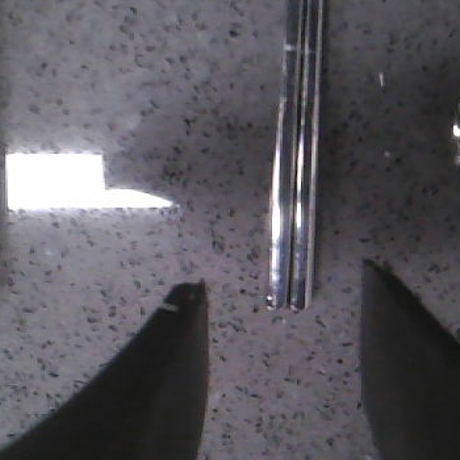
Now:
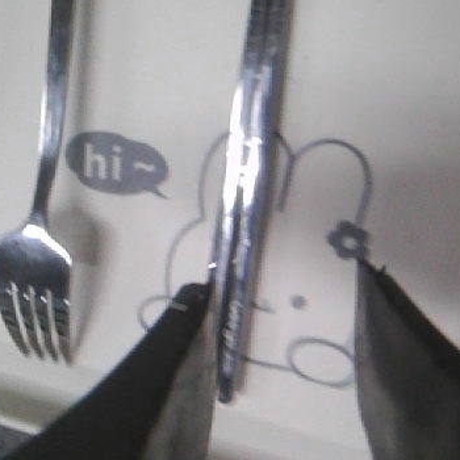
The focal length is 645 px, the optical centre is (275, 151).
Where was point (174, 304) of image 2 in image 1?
on the gripper
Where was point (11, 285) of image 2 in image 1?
out of view
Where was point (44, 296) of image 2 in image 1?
out of view
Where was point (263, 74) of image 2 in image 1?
out of view
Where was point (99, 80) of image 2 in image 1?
out of view
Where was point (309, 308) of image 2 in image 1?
out of view
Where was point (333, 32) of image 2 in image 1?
out of view
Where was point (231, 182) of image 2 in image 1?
out of view
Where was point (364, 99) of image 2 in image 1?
out of view
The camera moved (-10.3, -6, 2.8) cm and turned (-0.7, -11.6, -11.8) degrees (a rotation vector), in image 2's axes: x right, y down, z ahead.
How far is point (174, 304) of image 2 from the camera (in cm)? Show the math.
Same point in image 1: it moves with the camera, so can't triangulate
Depth by eye ≈ 10.3 cm
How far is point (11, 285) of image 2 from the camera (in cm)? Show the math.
Same point in image 1: out of view, so can't triangulate
Depth by eye ≈ 18.9 cm
